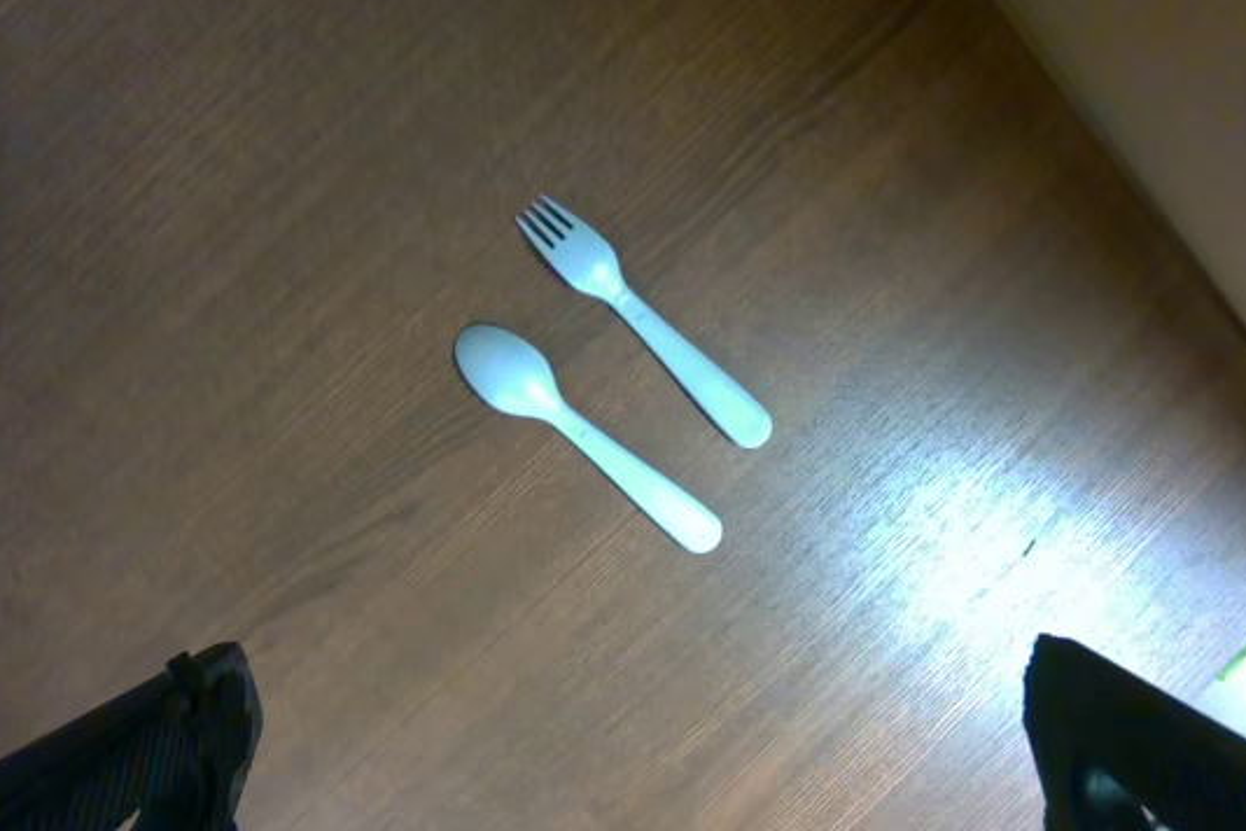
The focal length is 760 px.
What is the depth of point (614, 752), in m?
0.387
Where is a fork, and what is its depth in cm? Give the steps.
Location: (563, 236)
Edges: (531, 207), (763, 439)
Size in pixels = √((763 − 531)² + (439 − 207)²) = 328 px
Real size ≈ 15.8 cm
Depth = focal length × real size ÷ size in pixels = 760 × 15.8 ÷ 328 = 36.6 cm
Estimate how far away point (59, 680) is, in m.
0.352
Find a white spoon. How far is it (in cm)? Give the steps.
Location: (505, 367)
Edges: (459, 334), (718, 541)
Size in pixels = √((718 − 459)² + (541 − 334)²) = 332 px
Real size ≈ 16.1 cm
Depth = focal length × real size ÷ size in pixels = 760 × 16.1 ÷ 332 = 36.9 cm
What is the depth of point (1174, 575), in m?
0.416
